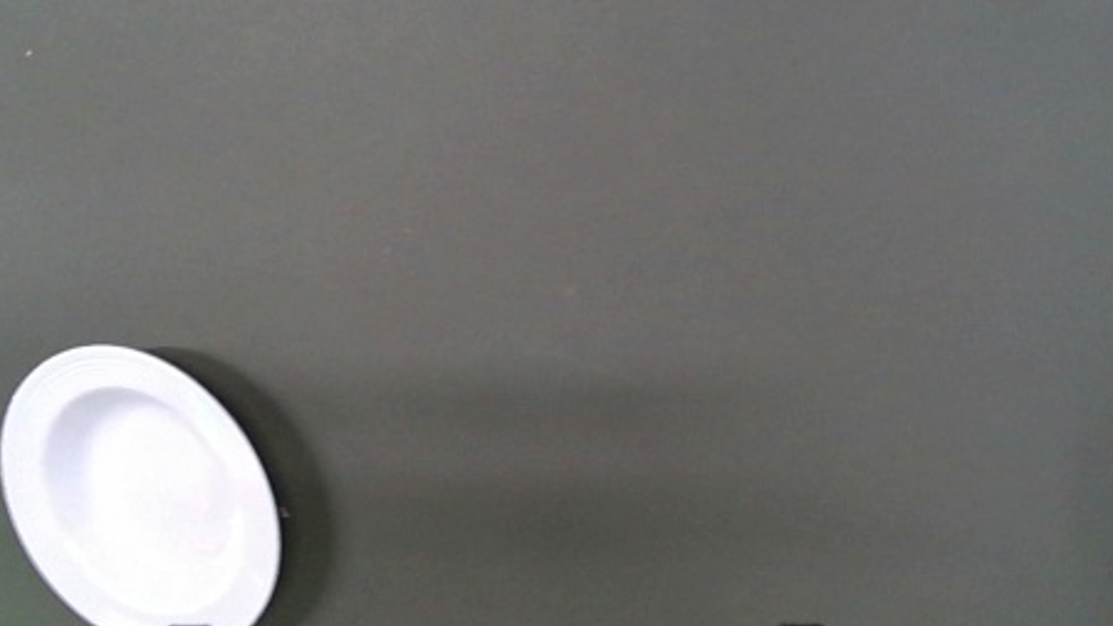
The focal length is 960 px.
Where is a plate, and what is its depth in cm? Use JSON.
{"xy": [139, 491], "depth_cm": 65.7}
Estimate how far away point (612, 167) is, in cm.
50.6
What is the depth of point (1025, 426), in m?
0.475
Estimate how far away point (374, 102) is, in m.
0.540
